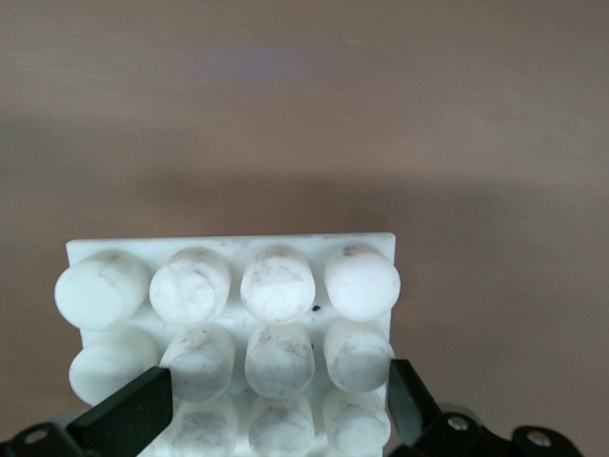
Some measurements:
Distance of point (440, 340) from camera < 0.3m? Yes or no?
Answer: yes
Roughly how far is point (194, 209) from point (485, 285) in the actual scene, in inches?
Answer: 5.2in
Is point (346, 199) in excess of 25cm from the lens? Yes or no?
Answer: no
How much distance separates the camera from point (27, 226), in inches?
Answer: 5.7in
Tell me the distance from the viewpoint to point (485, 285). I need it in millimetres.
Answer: 167mm
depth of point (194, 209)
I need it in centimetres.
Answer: 14.9cm
